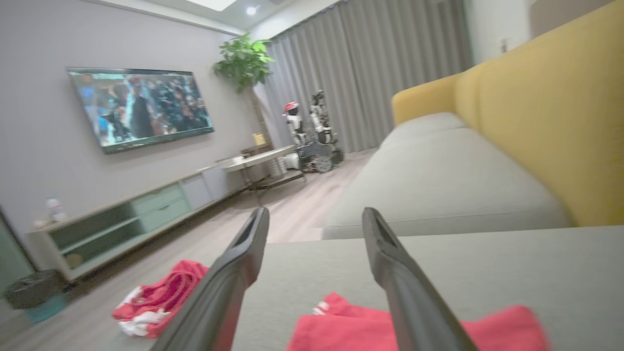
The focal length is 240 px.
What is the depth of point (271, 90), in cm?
410.5
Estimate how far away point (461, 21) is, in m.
2.779
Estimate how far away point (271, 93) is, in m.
4.125
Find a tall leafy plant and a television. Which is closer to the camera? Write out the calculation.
Tall leafy plant: at (241, 67), depth ≈ 324.6 cm
Television: at (144, 107), depth ≈ 229.3 cm
Comparison: 229.3 < 324.6
Answer: television
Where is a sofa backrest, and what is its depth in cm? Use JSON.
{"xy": [551, 86], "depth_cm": 50.7}
